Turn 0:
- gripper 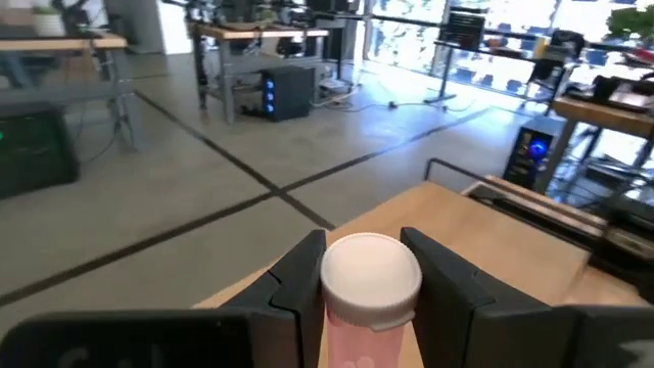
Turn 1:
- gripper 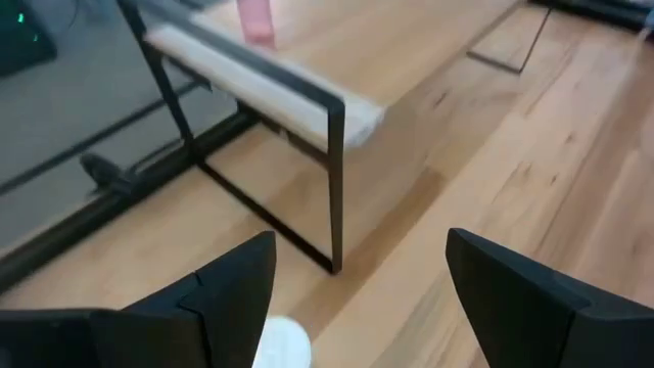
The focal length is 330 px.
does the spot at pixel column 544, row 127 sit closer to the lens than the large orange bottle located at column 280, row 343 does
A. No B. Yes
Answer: A. No
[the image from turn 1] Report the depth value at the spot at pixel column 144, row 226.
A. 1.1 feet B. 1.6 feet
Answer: A. 1.1 feet
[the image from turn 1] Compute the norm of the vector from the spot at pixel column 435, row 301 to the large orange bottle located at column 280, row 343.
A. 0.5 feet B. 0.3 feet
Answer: A. 0.5 feet
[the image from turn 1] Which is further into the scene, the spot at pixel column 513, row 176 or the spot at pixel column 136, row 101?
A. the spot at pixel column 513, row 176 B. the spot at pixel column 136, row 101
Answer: B. the spot at pixel column 136, row 101
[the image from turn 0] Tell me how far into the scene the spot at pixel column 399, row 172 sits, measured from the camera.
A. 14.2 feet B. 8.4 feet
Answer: B. 8.4 feet
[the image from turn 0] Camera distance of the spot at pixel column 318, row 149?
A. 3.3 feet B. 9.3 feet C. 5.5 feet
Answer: B. 9.3 feet
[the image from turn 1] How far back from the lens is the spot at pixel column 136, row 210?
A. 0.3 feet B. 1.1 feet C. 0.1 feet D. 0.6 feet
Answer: B. 1.1 feet
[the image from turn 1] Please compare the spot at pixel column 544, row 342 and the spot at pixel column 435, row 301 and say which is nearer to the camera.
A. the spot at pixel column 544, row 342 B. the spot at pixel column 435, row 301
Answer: A. the spot at pixel column 544, row 342
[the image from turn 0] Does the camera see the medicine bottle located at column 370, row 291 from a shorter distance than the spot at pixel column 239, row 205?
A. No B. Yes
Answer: B. Yes
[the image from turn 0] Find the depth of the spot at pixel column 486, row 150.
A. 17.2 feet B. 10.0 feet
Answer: B. 10.0 feet
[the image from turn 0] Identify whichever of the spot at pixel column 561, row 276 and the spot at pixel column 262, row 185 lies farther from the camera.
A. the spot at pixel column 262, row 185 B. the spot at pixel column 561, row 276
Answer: A. the spot at pixel column 262, row 185
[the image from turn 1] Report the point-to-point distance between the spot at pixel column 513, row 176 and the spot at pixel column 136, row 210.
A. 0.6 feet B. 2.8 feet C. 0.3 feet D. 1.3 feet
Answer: D. 1.3 feet
